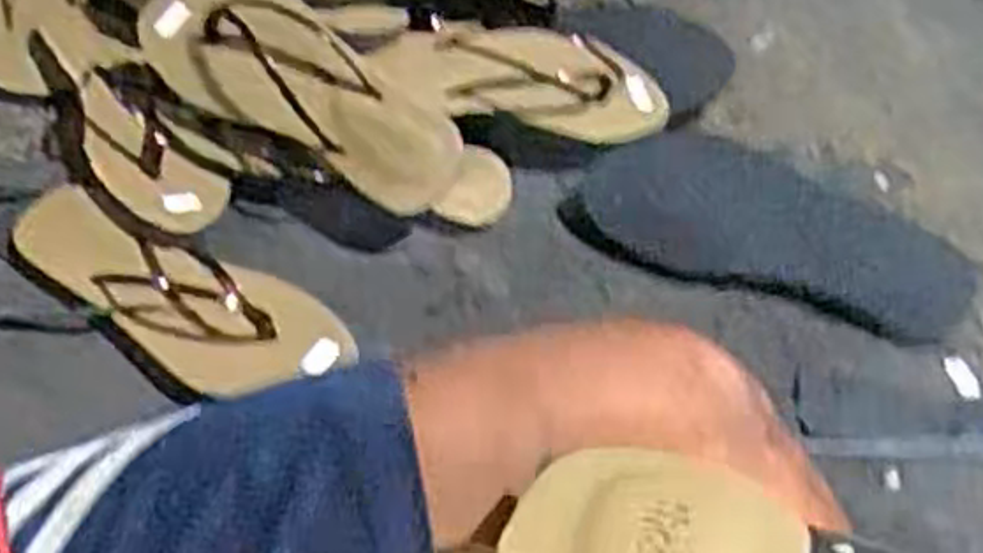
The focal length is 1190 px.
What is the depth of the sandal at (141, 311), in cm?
72.9
